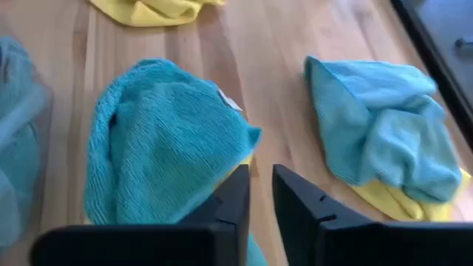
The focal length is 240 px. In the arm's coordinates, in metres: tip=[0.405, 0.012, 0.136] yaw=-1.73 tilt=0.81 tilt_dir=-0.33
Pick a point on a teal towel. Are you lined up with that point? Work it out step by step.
Teal towel: pixel (385, 136)
Going straight down, the gripper lands at: (224, 213)
Offset right in the image: about 0.154 m
Offset up in the image: about 0.072 m
Image right, in the arm's axes = (cos(yaw), sin(yaw)) = (cos(-1.73), sin(-1.73)) = (-0.159, -0.987)
Image up, in the arm's axes = (-sin(yaw), cos(yaw)) = (0.987, -0.159)
Move = offset right * image right + offset up * image up = 0.154 * (-0.159, -0.987) + 0.072 * (0.987, -0.159) = (0.047, -0.163) m
Goal = tip + move = (0.405, 0.012) + (0.047, -0.163) = (0.452, -0.151) m
Length of the move = sqrt(0.047^2 + (-0.163)^2) = 0.170 m
Lined up (within 0.02 m)? 0.170 >= 0.02, so no
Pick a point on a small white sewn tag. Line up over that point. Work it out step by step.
Small white sewn tag: pixel (232, 104)
Going straight down, the gripper lands at: (224, 213)
Offset right in the image: about -0.003 m
Offset up in the image: about 0.094 m
Image right, in the arm's axes = (cos(yaw), sin(yaw)) = (cos(-1.73), sin(-1.73)) = (-0.159, -0.987)
Image up, in the arm's axes = (-sin(yaw), cos(yaw)) = (0.987, -0.159)
Move = offset right * image right + offset up * image up = -0.003 * (-0.159, -0.987) + 0.094 * (0.987, -0.159) = (0.093, -0.012) m
Goal = tip + move = (0.405, 0.012) + (0.093, -0.012) = (0.498, 0.000) m
Length of the move = sqrt(0.093^2 + (-0.012)^2) = 0.094 m
Lined up before the move (within 0.02 m)? 0.094 >= 0.02, so no
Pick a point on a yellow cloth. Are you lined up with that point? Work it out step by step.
Yellow cloth: pixel (383, 196)
Going straight down, the gripper lands at: (224, 213)
Offset right in the image: about 0.175 m
Offset up in the image: about 0.021 m
Image right, in the arm's axes = (cos(yaw), sin(yaw)) = (cos(-1.73), sin(-1.73)) = (-0.159, -0.987)
Image up, in the arm's axes = (-sin(yaw), cos(yaw)) = (0.987, -0.159)
Move = offset right * image right + offset up * image up = 0.175 * (-0.159, -0.987) + 0.021 * (0.987, -0.159) = (-0.007, -0.176) m
Goal = tip + move = (0.405, 0.012) + (-0.007, -0.176) = (0.398, -0.164) m
Length of the move = sqrt((-0.007)^2 + (-0.176)^2) = 0.176 m
Lined up (within 0.02 m)? 0.176 >= 0.02, so no
